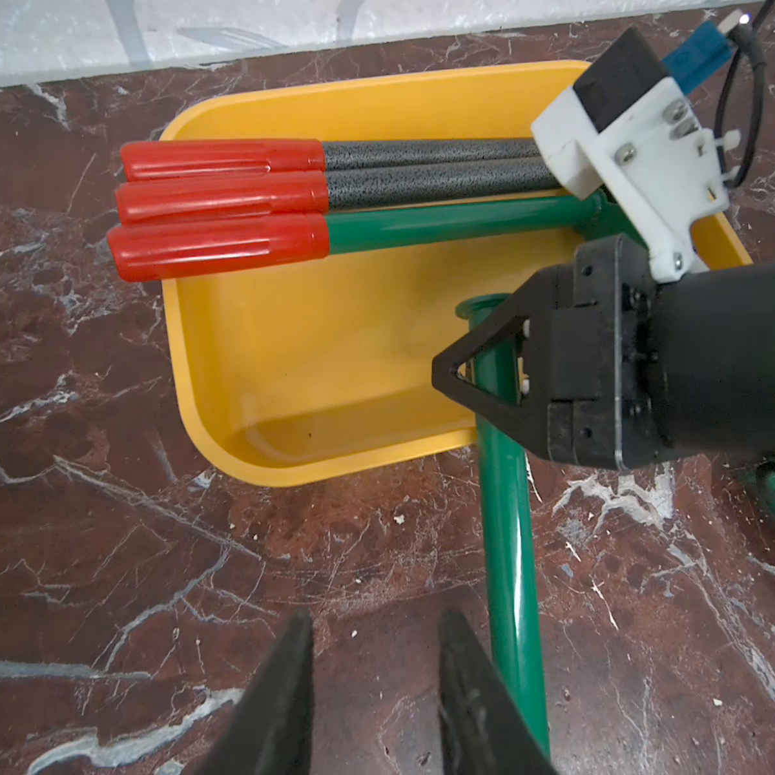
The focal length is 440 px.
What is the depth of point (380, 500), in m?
0.274
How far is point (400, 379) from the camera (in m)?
0.300
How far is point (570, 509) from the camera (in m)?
0.283
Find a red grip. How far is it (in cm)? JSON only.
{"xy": [157, 251], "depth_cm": 21.4}
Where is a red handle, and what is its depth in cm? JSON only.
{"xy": [201, 197], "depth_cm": 23.1}
